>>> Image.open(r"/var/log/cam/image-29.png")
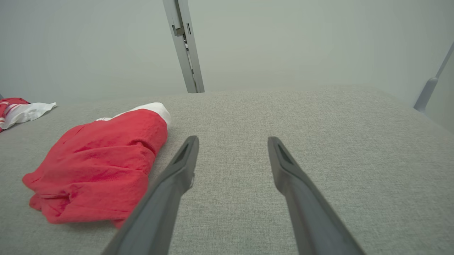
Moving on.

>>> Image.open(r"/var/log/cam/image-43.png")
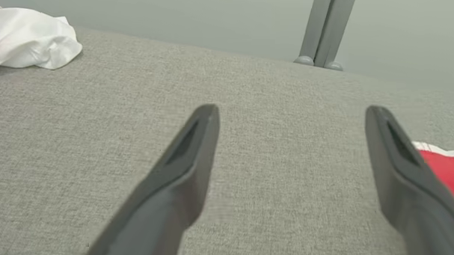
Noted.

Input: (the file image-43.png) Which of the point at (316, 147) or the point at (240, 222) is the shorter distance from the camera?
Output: the point at (240, 222)
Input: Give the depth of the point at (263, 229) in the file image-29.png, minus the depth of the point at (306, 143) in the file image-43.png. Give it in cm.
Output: -12.3 centimetres
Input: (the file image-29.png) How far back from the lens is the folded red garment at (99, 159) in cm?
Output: about 19.7 centimetres
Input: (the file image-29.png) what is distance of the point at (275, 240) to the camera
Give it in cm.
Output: about 15.5 centimetres
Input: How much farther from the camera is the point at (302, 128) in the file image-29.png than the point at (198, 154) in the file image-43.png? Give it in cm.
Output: 18.4 centimetres
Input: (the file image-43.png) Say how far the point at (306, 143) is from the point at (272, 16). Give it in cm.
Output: about 43.9 centimetres
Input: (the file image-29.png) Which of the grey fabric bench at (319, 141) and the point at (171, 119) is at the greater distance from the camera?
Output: the point at (171, 119)
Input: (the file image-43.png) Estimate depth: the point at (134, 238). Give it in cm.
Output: about 7.0 centimetres
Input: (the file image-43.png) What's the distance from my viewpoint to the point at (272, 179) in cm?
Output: about 25.3 centimetres
